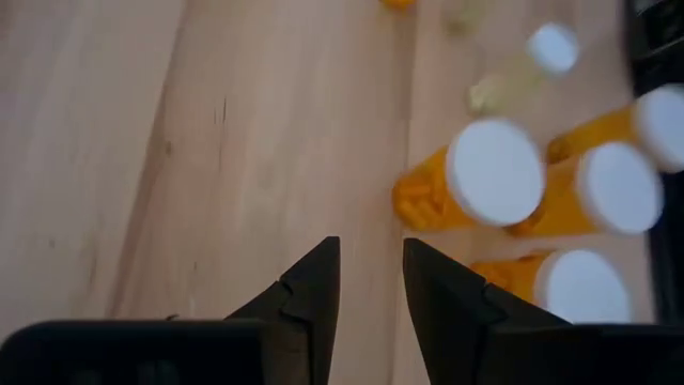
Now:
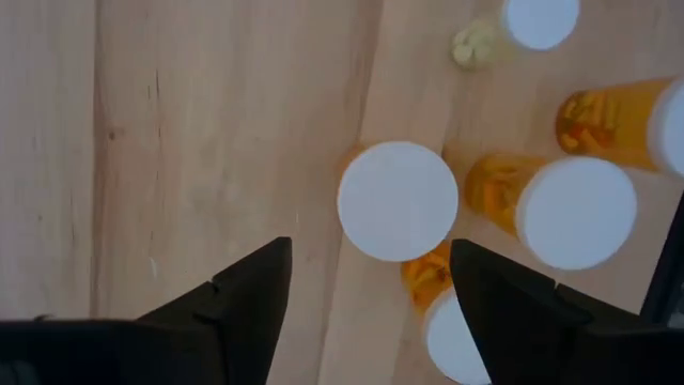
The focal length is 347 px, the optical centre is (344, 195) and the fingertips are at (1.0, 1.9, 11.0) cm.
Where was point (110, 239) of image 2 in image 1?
[143, 266]
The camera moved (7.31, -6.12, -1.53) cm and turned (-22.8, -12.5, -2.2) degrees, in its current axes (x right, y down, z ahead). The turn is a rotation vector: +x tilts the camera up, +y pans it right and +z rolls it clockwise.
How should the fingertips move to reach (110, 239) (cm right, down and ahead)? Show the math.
In image 1: (143, 266)
Lens distortion: small
With the camera's turn undone = (143, 266) rotated by (22.8, 12.5, 2.2) degrees = (234, 120)
Shift in x = 234 - 110 = 124 px
Pixels from centre = 234 - 344 = -110 px
Depth = (focal length · move right - pixels from centre · move ahead) / shift = (347 · 7.31 - (-110) · (-1.53)) / 124 = (2536.57 - 168.3) / 124 = 2368.27 / 124 = 19.1 cm
Right of the camera = (x - centre x) · depth / focal length = (110 - 344) · 19.1 / 347 = -12.9 cm
Down from the camera = (y - centre y) · depth / focal length = (239 - 195) · 19.1 / 347 = 2.4 cm
From the fingertips = (right, down, depth) - fingertips = (-12.9, 2.4, 19.1) - (1.0, 1.9, 11.0) = (-13.9, 0.5, 8.1) cm
Between the fingers? no
